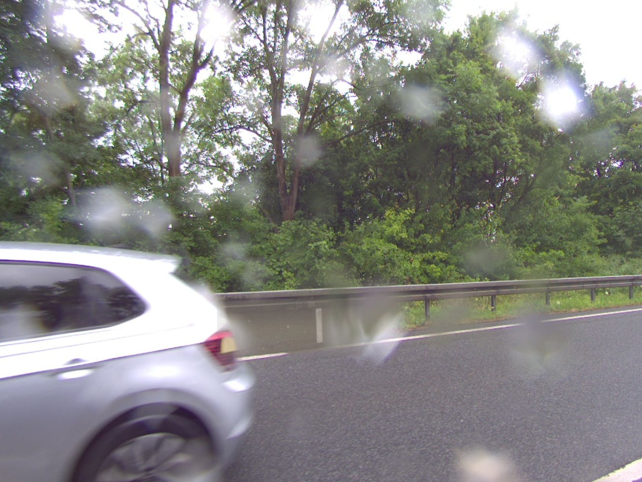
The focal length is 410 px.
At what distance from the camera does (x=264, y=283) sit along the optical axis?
2.64 meters

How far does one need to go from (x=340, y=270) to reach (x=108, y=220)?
516 cm

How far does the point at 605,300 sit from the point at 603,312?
2.15m

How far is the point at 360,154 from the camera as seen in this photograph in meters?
12.8

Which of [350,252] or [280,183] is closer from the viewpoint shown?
[350,252]

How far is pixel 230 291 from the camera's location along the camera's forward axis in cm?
372

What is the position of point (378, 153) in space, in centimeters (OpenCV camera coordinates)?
(174, -253, 1220)

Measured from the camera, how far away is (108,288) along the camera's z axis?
90.9 inches

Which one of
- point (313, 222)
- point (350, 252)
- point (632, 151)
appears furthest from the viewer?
point (632, 151)

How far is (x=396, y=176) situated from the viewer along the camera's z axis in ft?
42.3

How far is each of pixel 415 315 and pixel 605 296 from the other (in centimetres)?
697

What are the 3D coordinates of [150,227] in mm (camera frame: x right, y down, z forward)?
(-3628, -280, 8866)

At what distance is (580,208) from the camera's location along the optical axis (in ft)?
66.6

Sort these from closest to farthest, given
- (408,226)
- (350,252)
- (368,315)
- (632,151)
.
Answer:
(368,315) → (350,252) → (408,226) → (632,151)

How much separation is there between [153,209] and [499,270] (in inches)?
412

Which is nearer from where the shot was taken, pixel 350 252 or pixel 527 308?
pixel 527 308

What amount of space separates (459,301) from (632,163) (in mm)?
15224

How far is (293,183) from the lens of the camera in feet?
42.5

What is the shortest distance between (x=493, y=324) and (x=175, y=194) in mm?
7169

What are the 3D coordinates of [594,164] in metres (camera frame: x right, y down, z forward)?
(15.08, -4.03, 21.90)

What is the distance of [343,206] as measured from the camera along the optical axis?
13.2 metres

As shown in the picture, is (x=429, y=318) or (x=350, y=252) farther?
(x=350, y=252)

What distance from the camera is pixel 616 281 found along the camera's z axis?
1152 cm
